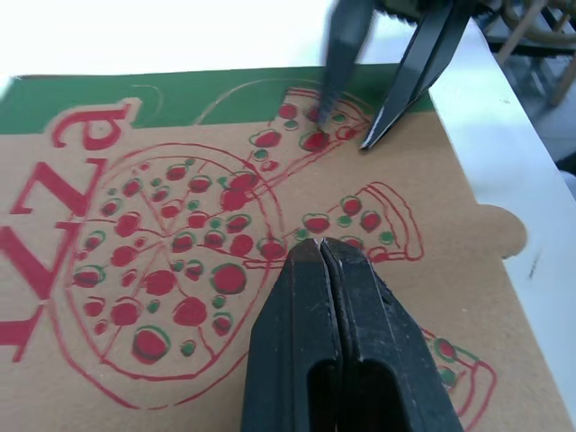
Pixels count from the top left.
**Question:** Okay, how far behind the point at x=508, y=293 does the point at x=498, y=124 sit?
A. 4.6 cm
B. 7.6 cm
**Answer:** B. 7.6 cm

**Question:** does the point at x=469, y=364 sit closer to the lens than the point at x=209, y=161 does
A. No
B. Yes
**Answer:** B. Yes

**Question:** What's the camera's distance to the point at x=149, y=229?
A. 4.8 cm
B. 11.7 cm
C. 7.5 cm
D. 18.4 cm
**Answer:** B. 11.7 cm

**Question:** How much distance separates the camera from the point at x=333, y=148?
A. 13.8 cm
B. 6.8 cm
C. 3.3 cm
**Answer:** A. 13.8 cm

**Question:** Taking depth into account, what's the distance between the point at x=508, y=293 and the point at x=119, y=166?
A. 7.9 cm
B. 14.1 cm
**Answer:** B. 14.1 cm

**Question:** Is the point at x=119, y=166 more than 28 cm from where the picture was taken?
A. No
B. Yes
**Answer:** A. No

